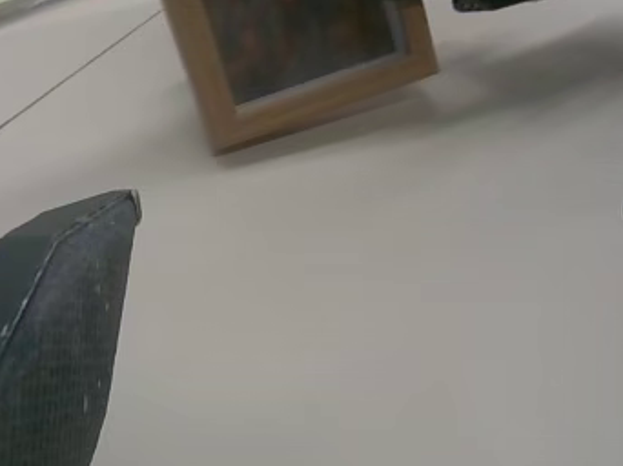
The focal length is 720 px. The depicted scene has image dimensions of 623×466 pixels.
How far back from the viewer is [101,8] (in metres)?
0.494

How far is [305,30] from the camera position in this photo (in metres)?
0.337

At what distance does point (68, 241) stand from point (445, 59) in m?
0.355

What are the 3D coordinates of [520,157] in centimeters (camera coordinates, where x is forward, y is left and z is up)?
(32.7, -9.5, 3.5)

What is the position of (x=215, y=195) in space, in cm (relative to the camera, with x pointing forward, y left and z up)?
(32.1, 4.3, 1.7)

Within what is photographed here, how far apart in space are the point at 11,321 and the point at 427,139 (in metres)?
0.296

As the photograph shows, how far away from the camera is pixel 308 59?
0.342 meters

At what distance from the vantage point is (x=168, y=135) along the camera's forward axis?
0.360 meters

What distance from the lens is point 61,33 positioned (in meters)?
0.464

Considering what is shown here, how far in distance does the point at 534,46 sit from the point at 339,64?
130 millimetres

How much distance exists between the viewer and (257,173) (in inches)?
13.06

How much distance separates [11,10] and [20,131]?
6.53 inches

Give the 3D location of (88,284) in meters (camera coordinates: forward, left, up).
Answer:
(0.081, 0.025, -0.006)

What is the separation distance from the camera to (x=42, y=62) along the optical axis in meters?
0.432

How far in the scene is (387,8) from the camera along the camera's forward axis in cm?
34.1

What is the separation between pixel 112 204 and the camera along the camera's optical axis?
9.0cm

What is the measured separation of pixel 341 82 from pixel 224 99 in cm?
5.7
